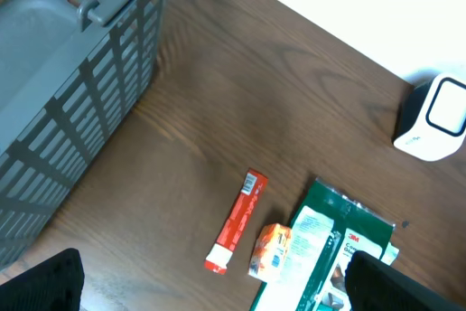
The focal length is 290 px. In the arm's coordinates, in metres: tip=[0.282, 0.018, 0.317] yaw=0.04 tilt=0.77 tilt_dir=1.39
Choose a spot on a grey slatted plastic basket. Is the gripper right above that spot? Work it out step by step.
Grey slatted plastic basket: at (53, 127)
Where the gripper would land: (164, 253)
Error right in the picture ≈ -0.098 m
Error up in the picture ≈ 0.092 m
Picture right, in the arm's axes = (cos(yaw), sin(yaw)) = (cos(0.04), sin(0.04)) = (0.999, 0.040)
Picture up, in the arm's axes = (-sin(yaw), cos(yaw)) = (-0.040, 0.999)
Move = error right × picture right + error up × picture up = -0.098 × (0.999, 0.040) + 0.092 × (-0.040, 0.999) = (-0.102, 0.088) m
Goal = tip + move = (0.282, 0.018) + (-0.102, 0.088) = (0.180, 0.106) m
Distance to move = √((-0.102)² + 0.088²) = 0.135 m
Lined up (within 0.02 m)? 0.135 ≥ 0.02, so no
